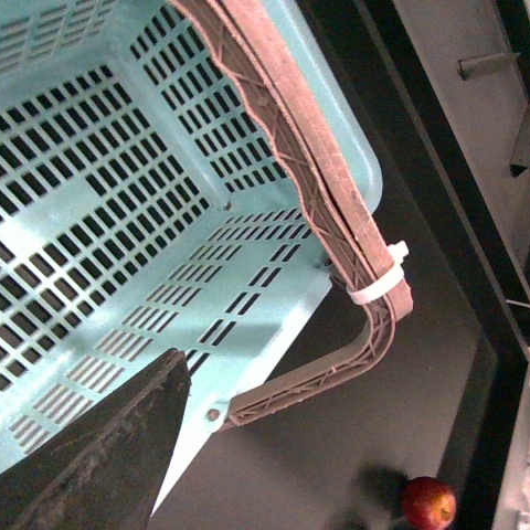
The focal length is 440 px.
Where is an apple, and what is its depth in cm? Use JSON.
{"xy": [428, 501], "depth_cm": 67.1}
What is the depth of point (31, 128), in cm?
36.7
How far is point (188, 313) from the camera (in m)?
0.362
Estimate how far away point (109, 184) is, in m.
0.412
